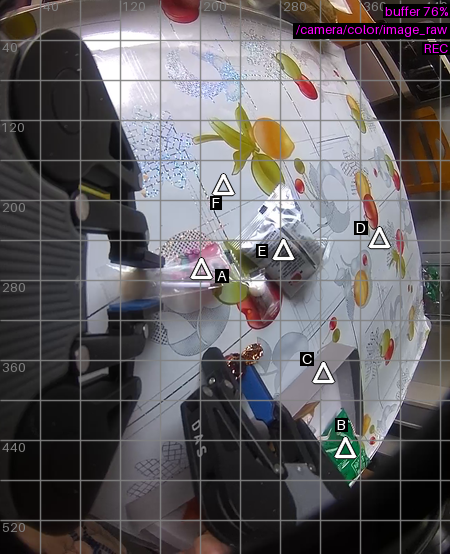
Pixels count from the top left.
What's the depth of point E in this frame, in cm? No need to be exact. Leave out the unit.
22

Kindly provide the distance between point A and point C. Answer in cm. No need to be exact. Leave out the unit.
19

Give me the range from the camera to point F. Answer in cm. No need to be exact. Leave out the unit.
21

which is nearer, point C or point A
point A

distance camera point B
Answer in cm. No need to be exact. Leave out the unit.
24

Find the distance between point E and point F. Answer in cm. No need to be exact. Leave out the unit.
8

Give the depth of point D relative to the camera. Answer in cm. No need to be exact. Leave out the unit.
39

